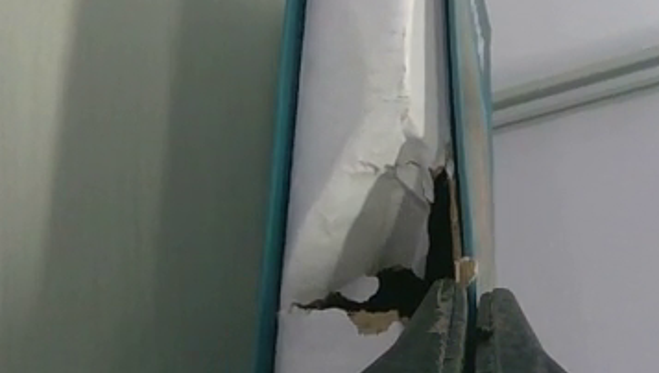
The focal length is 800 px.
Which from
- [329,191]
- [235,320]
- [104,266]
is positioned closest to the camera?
[329,191]

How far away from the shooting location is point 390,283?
0.146 meters

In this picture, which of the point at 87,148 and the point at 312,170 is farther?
the point at 87,148

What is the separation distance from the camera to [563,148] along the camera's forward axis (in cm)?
70.6

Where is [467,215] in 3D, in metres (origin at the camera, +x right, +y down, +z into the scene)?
(0.025, 0.005, 0.142)

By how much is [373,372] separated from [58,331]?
107 millimetres

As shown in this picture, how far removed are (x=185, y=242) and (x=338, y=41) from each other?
0.097 m

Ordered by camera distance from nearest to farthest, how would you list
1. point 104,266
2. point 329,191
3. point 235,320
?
point 329,191 < point 104,266 < point 235,320

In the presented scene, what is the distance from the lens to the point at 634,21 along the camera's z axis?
62.2 cm

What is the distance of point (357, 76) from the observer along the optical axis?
144 millimetres

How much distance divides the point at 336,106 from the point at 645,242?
1.871 feet

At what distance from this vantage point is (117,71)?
0.725ft

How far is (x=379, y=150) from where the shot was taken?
138mm

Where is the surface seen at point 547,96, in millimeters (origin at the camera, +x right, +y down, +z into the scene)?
(197, -82, 704)

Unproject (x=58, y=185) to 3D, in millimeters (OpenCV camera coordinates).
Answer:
(-61, 0, 196)

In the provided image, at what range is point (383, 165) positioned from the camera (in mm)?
138

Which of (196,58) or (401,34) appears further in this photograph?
(196,58)

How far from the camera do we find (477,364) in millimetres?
102

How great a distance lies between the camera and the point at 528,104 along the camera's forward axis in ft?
2.343

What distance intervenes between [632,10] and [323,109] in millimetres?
536

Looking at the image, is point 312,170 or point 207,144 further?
point 207,144

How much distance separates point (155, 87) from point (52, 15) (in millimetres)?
34
